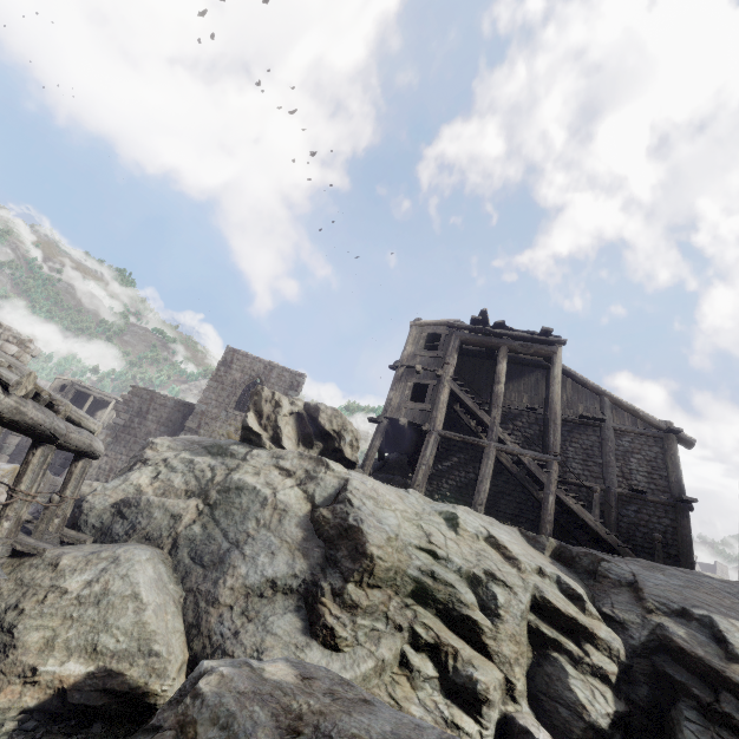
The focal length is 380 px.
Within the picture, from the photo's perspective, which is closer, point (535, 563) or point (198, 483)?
point (535, 563)

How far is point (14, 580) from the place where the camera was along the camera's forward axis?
6834 millimetres

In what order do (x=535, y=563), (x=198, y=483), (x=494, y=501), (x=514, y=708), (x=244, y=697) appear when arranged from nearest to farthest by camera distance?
(x=244, y=697)
(x=514, y=708)
(x=535, y=563)
(x=198, y=483)
(x=494, y=501)

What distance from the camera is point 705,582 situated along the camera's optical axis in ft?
31.8

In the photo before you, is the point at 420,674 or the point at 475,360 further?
the point at 475,360

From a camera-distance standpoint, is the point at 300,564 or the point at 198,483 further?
the point at 198,483

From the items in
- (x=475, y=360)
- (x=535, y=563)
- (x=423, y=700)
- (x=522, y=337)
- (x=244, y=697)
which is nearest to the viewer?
(x=244, y=697)

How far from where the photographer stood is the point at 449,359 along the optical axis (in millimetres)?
17378

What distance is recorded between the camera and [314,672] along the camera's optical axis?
11.4ft

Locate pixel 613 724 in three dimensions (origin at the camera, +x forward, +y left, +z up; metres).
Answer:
(7.30, -4.76, -6.93)

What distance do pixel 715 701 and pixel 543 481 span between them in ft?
24.4

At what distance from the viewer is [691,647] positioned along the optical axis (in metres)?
7.69

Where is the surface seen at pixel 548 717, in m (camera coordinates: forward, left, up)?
(7.46, -3.57, -6.94)

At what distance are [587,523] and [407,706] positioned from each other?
949cm

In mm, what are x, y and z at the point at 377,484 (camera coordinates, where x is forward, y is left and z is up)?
(10606, -228, -3265)

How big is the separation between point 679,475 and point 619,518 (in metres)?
3.12

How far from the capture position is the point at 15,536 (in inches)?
292

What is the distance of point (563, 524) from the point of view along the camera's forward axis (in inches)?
591

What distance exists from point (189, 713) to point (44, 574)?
634cm

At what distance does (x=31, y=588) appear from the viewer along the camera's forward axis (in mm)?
6726

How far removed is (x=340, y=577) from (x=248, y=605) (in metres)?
1.95

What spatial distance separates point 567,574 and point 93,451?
1306 cm

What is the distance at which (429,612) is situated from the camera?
26.5 feet
